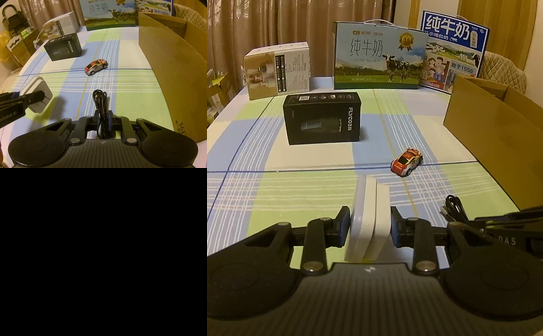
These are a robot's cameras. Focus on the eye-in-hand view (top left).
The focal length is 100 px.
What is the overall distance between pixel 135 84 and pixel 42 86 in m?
0.20

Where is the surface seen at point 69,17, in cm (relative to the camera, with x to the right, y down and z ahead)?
(-17.7, -38.7, 38.9)

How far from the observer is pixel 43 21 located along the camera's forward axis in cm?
110.6

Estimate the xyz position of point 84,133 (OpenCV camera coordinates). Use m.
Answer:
(-0.013, 0.031, 0.064)

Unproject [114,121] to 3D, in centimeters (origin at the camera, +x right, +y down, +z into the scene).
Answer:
(1.1, 3.1, 8.9)

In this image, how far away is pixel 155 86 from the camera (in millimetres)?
201

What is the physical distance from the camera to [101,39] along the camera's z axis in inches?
14.73

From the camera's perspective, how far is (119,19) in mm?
403

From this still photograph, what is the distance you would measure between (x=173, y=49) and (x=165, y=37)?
0.03m

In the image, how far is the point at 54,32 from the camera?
44.3cm

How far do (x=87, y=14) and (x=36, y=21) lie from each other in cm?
151.6

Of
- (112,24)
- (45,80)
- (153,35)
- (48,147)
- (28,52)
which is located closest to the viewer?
(48,147)

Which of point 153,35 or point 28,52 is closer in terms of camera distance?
point 153,35

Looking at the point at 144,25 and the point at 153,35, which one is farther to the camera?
the point at 144,25

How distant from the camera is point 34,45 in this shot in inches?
32.88

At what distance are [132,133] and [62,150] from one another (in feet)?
0.16

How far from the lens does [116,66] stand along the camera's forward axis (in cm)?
26.0

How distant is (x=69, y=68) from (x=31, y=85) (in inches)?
6.05

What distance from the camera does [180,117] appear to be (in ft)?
0.38

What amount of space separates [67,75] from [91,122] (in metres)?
0.22

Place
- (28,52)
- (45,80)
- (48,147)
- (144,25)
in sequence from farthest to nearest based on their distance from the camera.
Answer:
(28,52)
(45,80)
(144,25)
(48,147)

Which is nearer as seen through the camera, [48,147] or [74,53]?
[48,147]

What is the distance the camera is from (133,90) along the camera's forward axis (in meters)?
0.20
